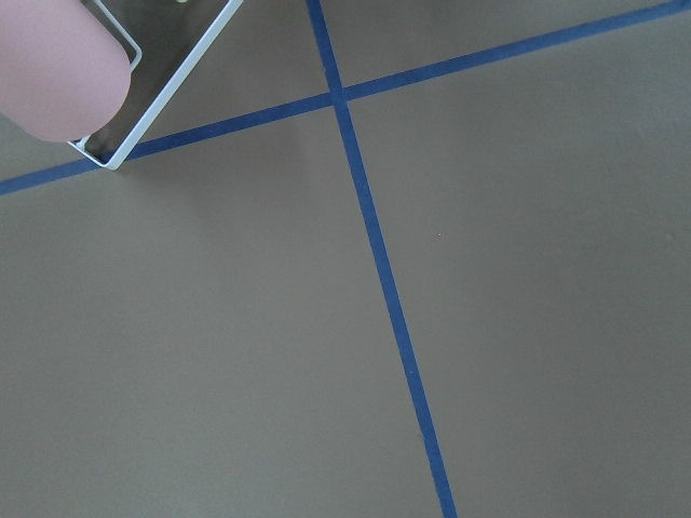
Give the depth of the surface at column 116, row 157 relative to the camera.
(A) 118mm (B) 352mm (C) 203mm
(B)
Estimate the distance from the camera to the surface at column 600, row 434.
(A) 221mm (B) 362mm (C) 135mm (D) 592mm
(B)
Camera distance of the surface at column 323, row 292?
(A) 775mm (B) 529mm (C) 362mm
(C)
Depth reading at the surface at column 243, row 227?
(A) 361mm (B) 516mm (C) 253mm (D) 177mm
(A)
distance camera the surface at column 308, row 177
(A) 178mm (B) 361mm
(B)
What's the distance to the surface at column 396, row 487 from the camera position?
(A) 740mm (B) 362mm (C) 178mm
(B)
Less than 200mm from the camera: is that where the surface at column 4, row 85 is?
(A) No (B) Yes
(A)
